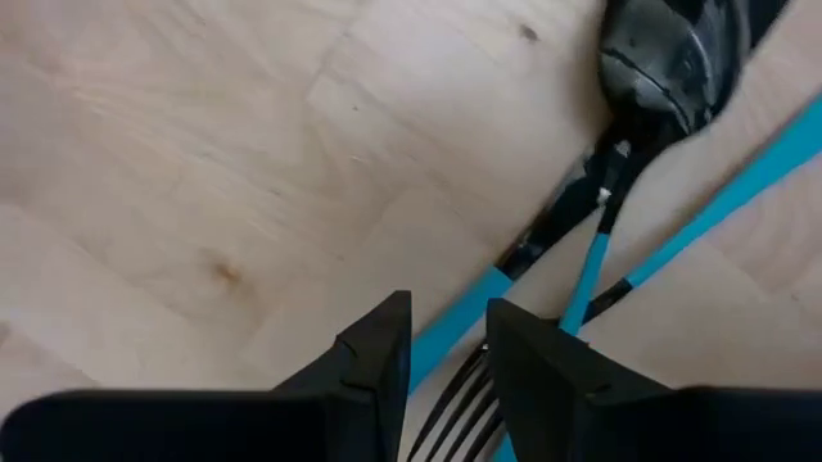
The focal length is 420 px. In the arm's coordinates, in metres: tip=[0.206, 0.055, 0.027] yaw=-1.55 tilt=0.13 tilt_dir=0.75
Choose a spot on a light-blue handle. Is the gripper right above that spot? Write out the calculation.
Light-blue handle: pixel (441, 335)
Where the gripper would land: (453, 258)
Gap right in the image ≈ -0.004 m
Gap up in the image ≈ -0.030 m
Image right, in the arm's axes = (cos(yaw), sin(yaw)) = (cos(-1.55), sin(-1.55)) = (0.021, -1.000)
Image up, in the arm's axes = (-sin(yaw), cos(yaw)) = (1.000, 0.021)
Move = gap right * image right + gap up * image up = -0.004 * (0.021, -1.000) + (-0.030) * (1.000, 0.021) = (-0.030, 0.003) m
Goal = tip + move = (0.206, 0.055) + (-0.030, 0.003) = (0.176, 0.058) m
Distance to move = sqrt((-0.030)^2 + 0.003^2) = 0.030 m
Lined up (within 0.02 m)? 0.030 >= 0.02, so no
